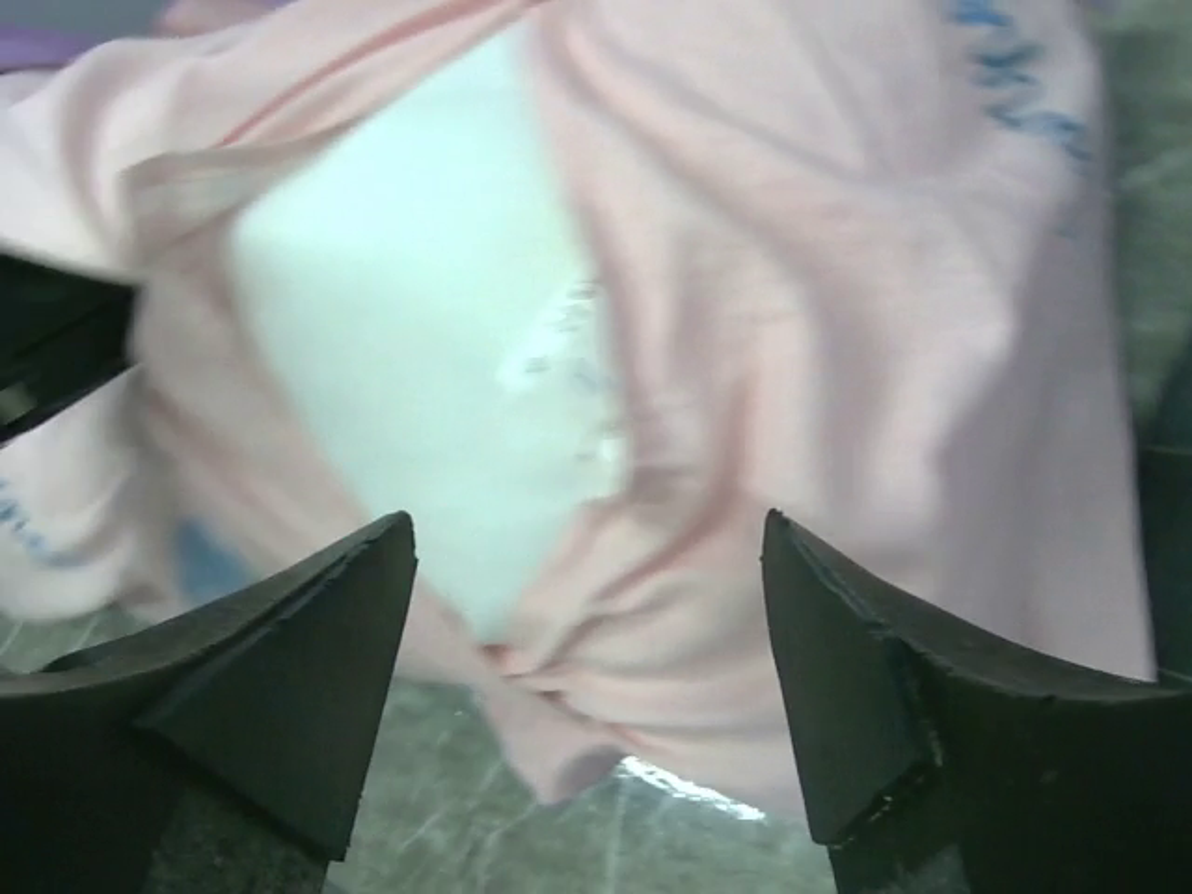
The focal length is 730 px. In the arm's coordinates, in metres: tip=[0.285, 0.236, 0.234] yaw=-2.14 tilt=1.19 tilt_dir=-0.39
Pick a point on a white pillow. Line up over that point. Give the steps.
White pillow: at (410, 317)
Spot straight below the gripper: (685, 563)
Gap right in the picture ≈ -0.078 m
Gap up in the picture ≈ 0.078 m
Picture right, in the arm's axes = (cos(yaw), sin(yaw)) = (cos(-2.14), sin(-2.14)) = (-0.539, -0.842)
Picture up, in the arm's axes = (-sin(yaw), cos(yaw)) = (0.842, -0.539)
Move = gap right × picture right + gap up × picture up = -0.078 × (-0.539, -0.842) + 0.078 × (0.842, -0.539) = (0.108, 0.024) m
New position = tip + move = (0.285, 0.236) + (0.108, 0.024) = (0.393, 0.260) m
Length of the move = √(0.108² + 0.024²) = 0.111 m
Already lined up (within 0.02 m)? 0.111 ≥ 0.02, so no
